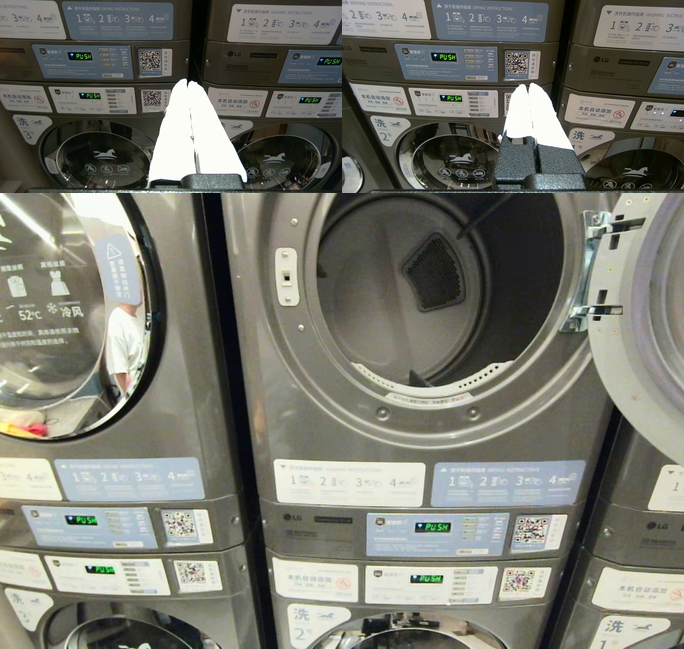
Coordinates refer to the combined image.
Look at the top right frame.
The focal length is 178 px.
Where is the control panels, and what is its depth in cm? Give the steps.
Location: (446, 62)
Edge pixels: (399, 61), (497, 64)
Apparent span = sqrt((497 - 399)**2 + (64 - 61)**2) = 98 px
True span ~ 27.7 cm
Depth = focal length * true span / apparent span = 178 * 27.7 / 98 = 50.3 cm
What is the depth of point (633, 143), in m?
0.610
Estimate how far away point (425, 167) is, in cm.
75.9
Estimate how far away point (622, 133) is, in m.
0.583
